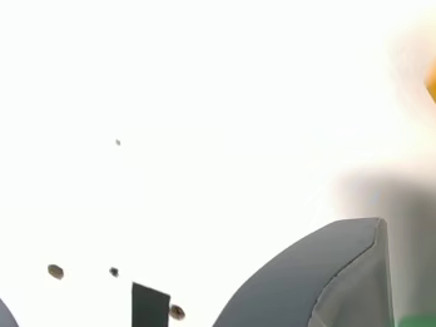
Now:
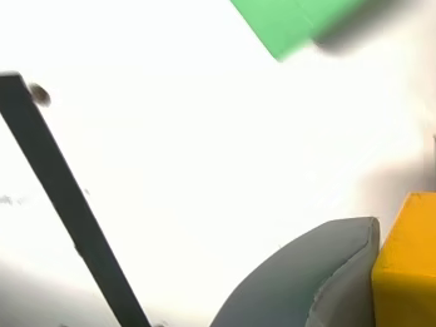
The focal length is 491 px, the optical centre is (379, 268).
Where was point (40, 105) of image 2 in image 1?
[169, 317]
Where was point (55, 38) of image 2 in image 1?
[215, 294]
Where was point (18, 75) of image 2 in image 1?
[164, 296]
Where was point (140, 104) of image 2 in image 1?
out of view
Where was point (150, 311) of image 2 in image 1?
out of view
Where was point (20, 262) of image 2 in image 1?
out of view
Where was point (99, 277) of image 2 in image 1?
out of view
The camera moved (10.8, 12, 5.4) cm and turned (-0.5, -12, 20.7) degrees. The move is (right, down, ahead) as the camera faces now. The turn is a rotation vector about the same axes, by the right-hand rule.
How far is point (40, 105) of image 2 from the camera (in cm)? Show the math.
Same point in image 1: (169, 317)
Lens distortion: too large to triangulate
Estimated depth ≈ 21.0 cm
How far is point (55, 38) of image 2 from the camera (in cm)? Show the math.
Same point in image 1: (215, 294)
Lens distortion: too large to triangulate
Estimated depth ≈ 19.3 cm
